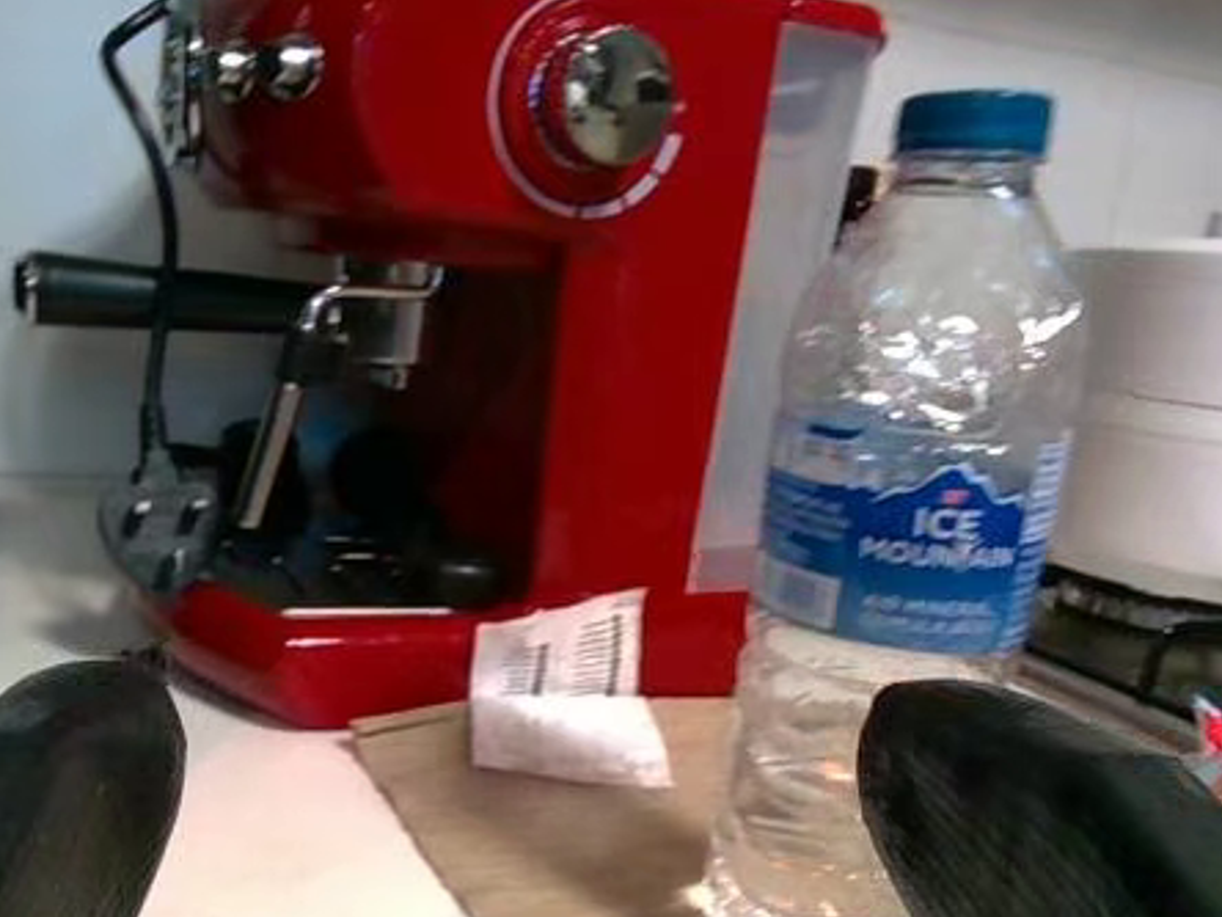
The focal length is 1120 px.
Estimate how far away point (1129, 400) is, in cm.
55.1
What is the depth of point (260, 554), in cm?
47.7
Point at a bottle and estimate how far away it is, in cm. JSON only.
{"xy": [928, 403], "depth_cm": 22.6}
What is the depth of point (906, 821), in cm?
9.4
